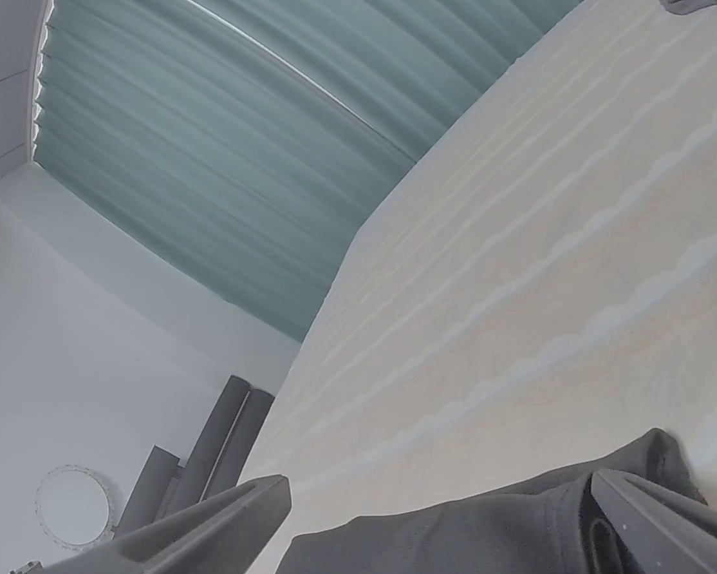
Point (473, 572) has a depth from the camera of 9.7 centimetres.
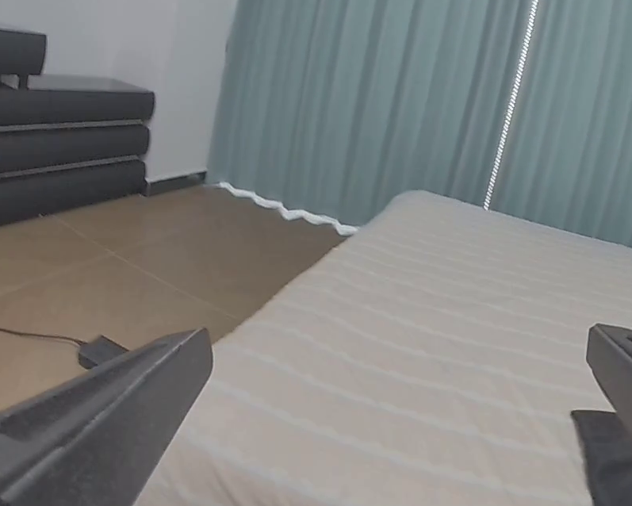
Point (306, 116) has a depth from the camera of 216.8 centimetres.
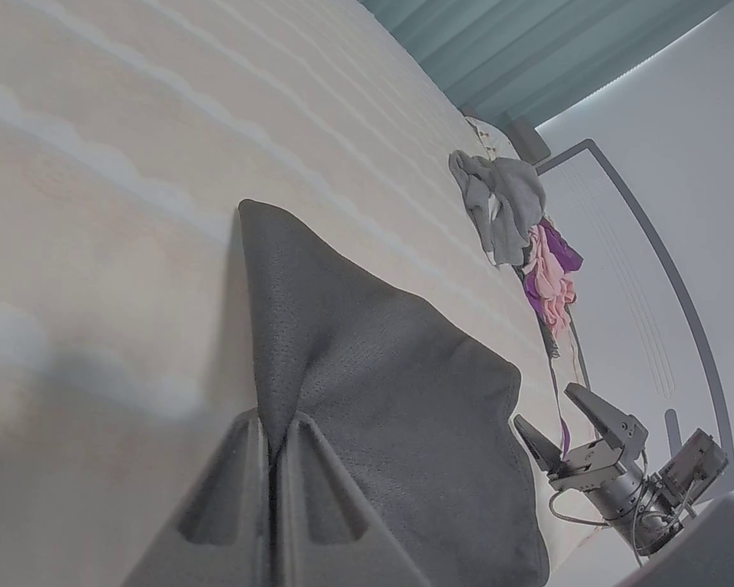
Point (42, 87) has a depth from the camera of 7.3 centimetres.
